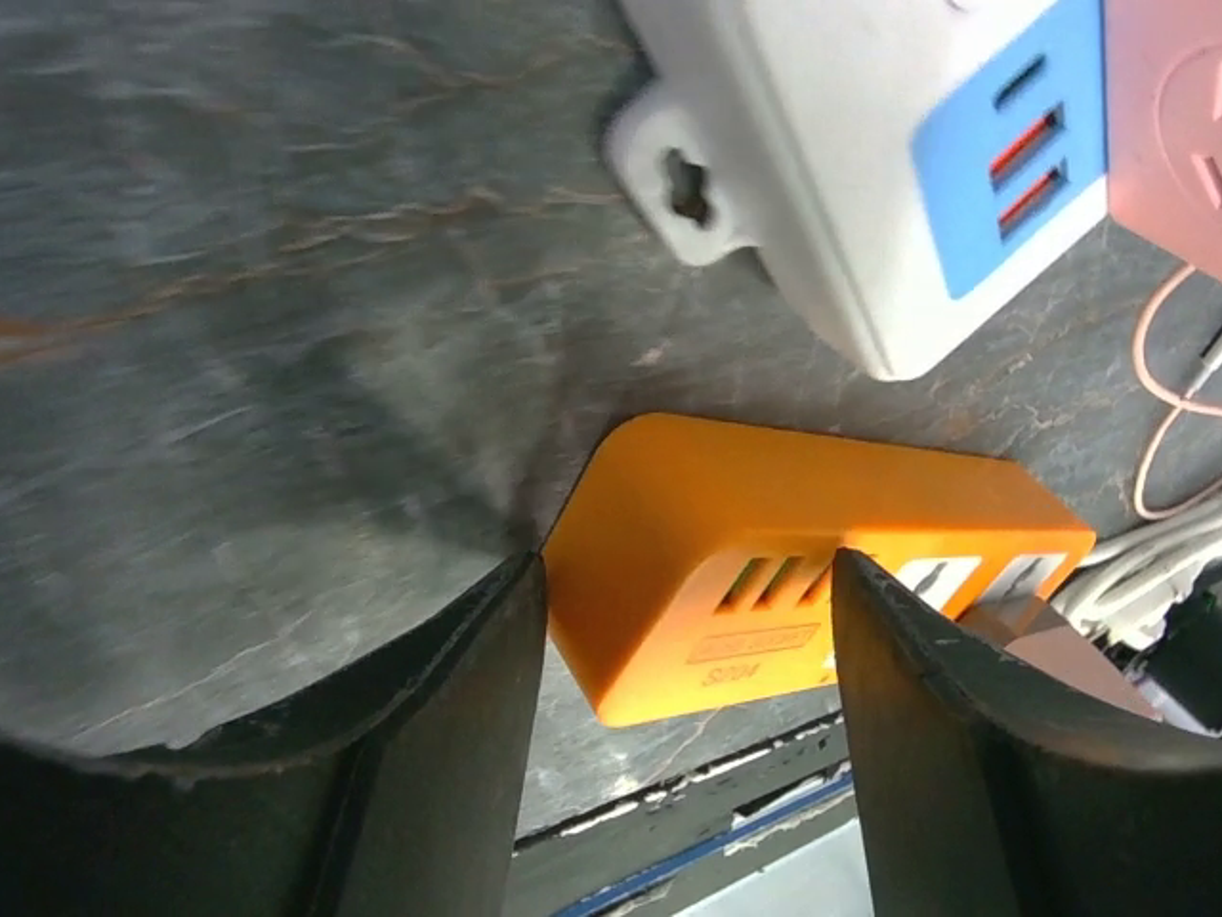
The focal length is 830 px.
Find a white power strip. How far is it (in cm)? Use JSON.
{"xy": [877, 125], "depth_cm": 8.9}
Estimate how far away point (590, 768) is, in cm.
22.7
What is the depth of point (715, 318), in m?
0.14
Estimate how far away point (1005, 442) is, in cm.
23.4
